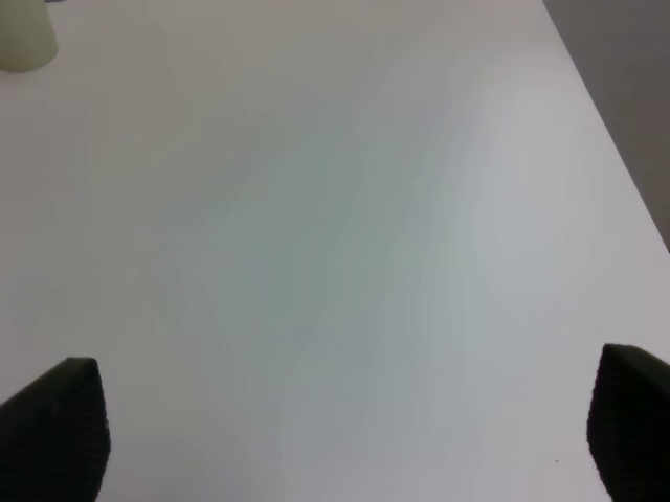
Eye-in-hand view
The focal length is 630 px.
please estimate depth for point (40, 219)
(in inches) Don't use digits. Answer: seventeen inches
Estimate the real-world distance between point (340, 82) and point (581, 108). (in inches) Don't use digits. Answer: eight inches
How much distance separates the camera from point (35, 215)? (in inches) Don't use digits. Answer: seventeen inches
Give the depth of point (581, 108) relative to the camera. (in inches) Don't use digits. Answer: twenty inches
